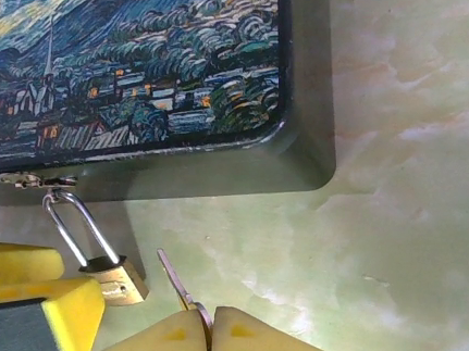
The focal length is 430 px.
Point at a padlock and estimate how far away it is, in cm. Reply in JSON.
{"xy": [123, 288], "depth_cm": 21.8}
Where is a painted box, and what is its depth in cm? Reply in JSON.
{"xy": [135, 51], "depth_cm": 15.7}
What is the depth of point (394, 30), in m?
0.201
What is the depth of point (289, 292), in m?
0.195
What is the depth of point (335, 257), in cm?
18.9
